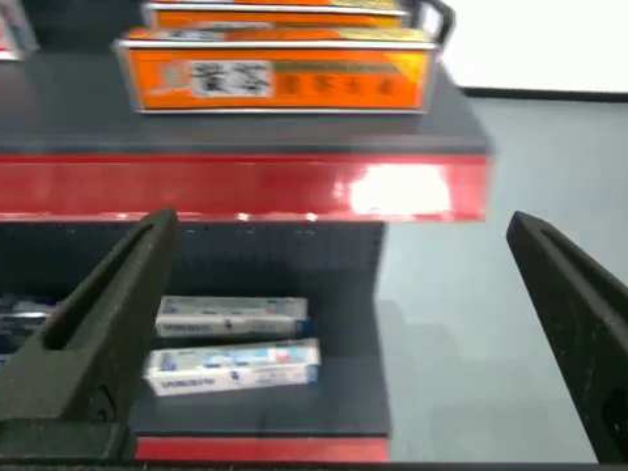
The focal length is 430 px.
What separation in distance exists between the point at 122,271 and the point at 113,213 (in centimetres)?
20.1

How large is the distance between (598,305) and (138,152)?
0.243 m

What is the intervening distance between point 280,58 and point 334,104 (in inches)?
1.75

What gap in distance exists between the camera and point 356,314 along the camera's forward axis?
0.604 m

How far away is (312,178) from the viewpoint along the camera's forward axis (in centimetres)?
26.6

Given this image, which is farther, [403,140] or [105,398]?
[403,140]

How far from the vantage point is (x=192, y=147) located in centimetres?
25.5

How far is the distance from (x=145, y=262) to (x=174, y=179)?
0.177 m

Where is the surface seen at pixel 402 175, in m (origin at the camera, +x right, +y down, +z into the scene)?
(0.055, -0.037, 0.265)

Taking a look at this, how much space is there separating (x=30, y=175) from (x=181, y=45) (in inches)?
4.85

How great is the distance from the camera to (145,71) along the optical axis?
257 millimetres

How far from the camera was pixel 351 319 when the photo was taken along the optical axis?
1.967 feet

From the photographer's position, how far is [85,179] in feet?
0.868

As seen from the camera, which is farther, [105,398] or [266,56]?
[266,56]

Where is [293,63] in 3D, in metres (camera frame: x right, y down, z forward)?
(-0.012, -0.104, 0.259)

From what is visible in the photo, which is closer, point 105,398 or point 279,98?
point 105,398

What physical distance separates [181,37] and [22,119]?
4.61 inches

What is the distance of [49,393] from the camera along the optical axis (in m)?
0.068

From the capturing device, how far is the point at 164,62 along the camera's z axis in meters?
0.254

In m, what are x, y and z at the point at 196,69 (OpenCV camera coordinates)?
(-0.070, -0.100, 0.258)

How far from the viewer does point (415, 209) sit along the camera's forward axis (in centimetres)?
27.8
